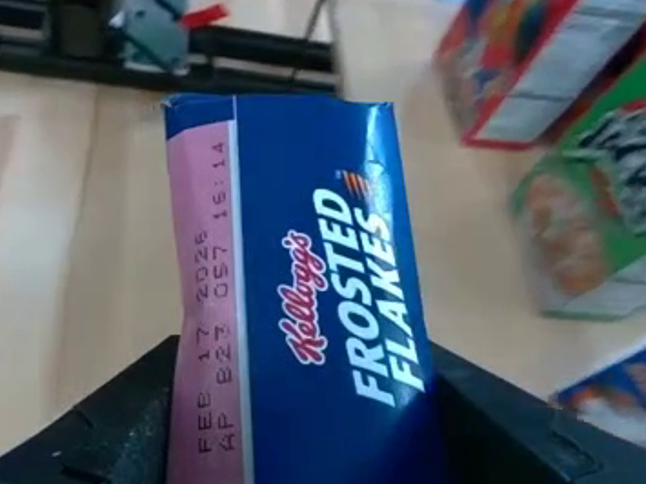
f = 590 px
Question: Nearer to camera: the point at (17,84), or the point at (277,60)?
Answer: point at (17,84)

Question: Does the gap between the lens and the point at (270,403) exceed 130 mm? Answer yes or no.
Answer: no

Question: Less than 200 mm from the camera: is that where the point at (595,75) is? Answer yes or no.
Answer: no

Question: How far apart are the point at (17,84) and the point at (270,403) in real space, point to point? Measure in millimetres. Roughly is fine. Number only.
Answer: 461

